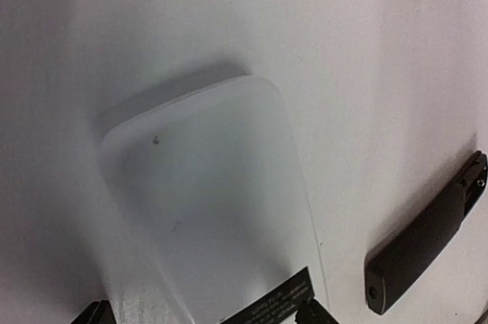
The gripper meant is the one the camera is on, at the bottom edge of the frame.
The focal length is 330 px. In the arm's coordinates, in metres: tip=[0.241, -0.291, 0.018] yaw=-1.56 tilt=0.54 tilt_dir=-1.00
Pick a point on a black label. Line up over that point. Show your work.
Black label: pixel (253, 322)
Where the gripper would land: (203, 320)
Error right in the image ≈ 0.016 m
Error up in the image ≈ -0.004 m
Image right, in the arm's axes = (cos(yaw), sin(yaw)) = (cos(-1.56), sin(-1.56)) = (0.011, -1.000)
Image up, in the arm's axes = (-sin(yaw), cos(yaw)) = (1.000, 0.011)
Move = error right · image right + error up · image up = 0.016 · (0.011, -1.000) + (-0.004) · (1.000, 0.011) = (-0.004, -0.016) m
Target = tip + move = (0.241, -0.291) + (-0.004, -0.016) = (0.237, -0.307) m
Distance to move = √((-0.004)² + (-0.016)²) = 0.016 m
Lined up before moving (within 0.02 m)? 0.016 < 0.02, so yes
